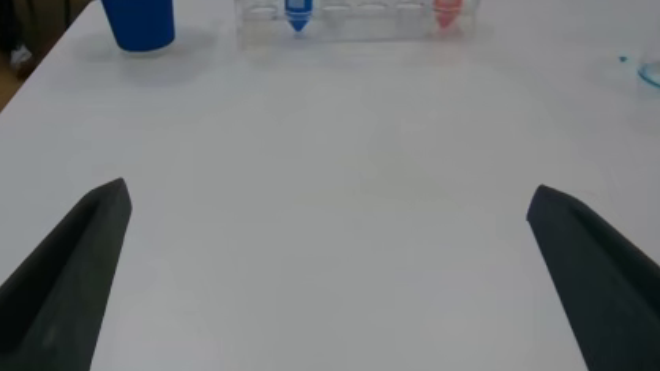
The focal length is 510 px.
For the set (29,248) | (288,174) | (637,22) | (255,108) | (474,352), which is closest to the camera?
(474,352)

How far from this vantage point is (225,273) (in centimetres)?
28.7

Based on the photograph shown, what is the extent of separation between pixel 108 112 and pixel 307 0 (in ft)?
0.708

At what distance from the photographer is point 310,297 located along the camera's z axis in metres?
0.277

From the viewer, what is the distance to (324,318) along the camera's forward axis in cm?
26.6

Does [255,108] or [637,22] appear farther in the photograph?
[637,22]

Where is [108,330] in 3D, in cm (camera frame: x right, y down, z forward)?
(-11.6, 7.6, 25.3)

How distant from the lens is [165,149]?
381 mm

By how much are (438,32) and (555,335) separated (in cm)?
36.2

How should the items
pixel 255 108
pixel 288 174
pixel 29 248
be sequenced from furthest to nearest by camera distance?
pixel 255 108 → pixel 288 174 → pixel 29 248

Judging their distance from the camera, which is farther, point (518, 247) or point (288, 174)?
point (288, 174)

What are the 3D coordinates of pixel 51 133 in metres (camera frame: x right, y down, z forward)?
(-0.223, -0.042, 0.392)

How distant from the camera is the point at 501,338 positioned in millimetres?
262

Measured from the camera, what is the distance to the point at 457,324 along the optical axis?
0.878 feet

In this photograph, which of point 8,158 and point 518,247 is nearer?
point 518,247

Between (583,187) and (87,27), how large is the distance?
1.674 ft

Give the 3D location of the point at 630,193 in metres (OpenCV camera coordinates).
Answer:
(0.199, 0.006, 0.356)

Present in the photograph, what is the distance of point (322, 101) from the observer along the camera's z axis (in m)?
0.438

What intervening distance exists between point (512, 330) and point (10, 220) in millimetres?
311

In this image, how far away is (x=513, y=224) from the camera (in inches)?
12.92

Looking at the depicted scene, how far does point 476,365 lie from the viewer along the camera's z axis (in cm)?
25.0

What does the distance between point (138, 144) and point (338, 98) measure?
0.559 ft

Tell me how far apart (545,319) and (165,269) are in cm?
21.0
